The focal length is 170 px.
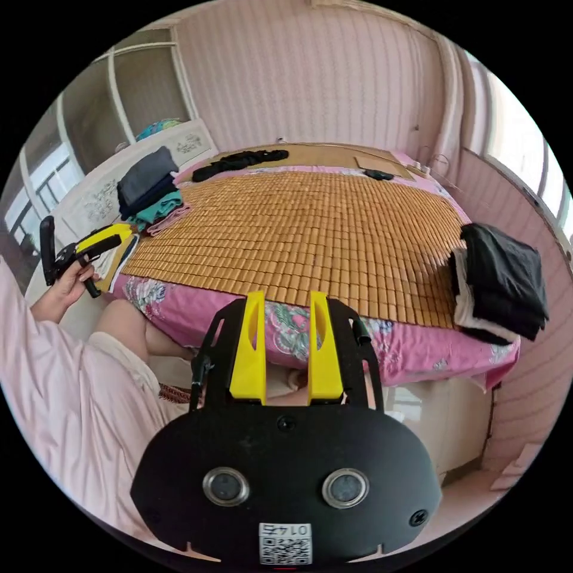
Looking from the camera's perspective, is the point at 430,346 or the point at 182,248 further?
the point at 182,248

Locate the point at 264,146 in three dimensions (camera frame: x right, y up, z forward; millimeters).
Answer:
(-275, 1685, 1504)

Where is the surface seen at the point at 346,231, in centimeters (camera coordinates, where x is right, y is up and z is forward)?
(20.5, 21.1, 54.8)

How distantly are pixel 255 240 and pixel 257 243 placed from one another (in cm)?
2.0

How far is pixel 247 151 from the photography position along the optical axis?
3.731ft

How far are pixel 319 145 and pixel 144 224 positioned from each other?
1724 mm

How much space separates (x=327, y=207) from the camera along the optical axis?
0.640m

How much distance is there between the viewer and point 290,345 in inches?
15.32

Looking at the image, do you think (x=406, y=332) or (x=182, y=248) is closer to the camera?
(x=406, y=332)

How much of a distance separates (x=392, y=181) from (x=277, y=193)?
73.9 cm

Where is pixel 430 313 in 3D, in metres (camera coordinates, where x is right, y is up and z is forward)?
(0.390, -0.059, 0.361)

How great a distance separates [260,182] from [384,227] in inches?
28.52

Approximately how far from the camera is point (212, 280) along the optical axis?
1.592 ft

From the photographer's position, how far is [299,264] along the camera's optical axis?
0.486 m

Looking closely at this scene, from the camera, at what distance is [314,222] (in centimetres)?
59.0

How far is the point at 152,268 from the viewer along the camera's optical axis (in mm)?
554

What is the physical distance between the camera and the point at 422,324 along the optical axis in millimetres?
351

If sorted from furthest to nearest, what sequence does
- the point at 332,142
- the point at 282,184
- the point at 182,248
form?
the point at 332,142 → the point at 282,184 → the point at 182,248

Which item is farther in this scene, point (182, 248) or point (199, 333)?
point (182, 248)

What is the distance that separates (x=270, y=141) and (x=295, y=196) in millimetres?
1606

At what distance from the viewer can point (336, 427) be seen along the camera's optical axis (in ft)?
0.137

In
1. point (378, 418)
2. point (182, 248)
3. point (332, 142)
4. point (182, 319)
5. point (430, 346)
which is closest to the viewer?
point (378, 418)

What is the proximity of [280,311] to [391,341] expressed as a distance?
28.6 centimetres
